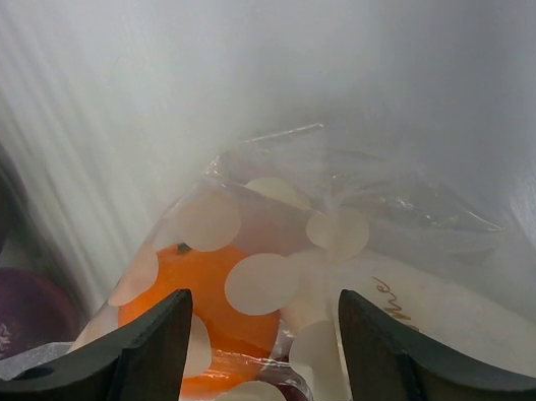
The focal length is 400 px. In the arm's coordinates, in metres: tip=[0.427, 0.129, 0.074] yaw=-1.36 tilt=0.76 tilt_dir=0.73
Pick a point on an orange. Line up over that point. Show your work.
Orange: at (242, 339)
Spot straight below the gripper: (266, 297)
Gap right in the picture ≈ -0.005 m
Gap up in the picture ≈ -0.014 m
Picture right, in the arm's axes = (cos(yaw), sin(yaw)) = (cos(-1.36), sin(-1.36)) = (0.209, -0.978)
Picture up, in the arm's axes = (-sin(yaw), cos(yaw)) = (0.978, 0.209)
Move = gap right × picture right + gap up × picture up = -0.005 × (0.209, -0.978) + (-0.014) × (0.978, 0.209) = (-0.015, 0.002) m
Target = tip + move = (0.427, 0.129) + (-0.015, 0.002) = (0.412, 0.131) m
Length of the move = √((-0.015)² + 0.002²) = 0.015 m
Lined up to begin with (within 0.02 m)? 0.015 < 0.02, so yes
